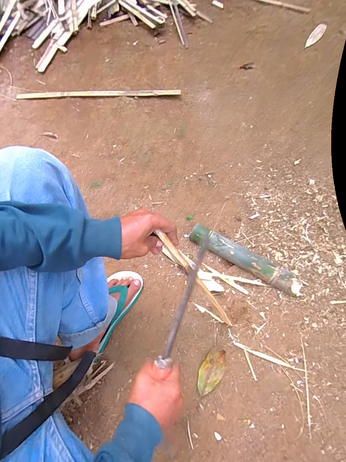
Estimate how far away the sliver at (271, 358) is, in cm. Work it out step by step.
Edge pixels: (232, 341), (302, 371)
Actual size ~ 18.3 cm
Size in the image = sqrt((302 - 232)**2 + (371 - 341)**2) = 76 px
Focal length ~ 220 px
Distance from the camera = focal length * actual size / size in the image = 220 * 18.3 / 76 = 53.0 cm
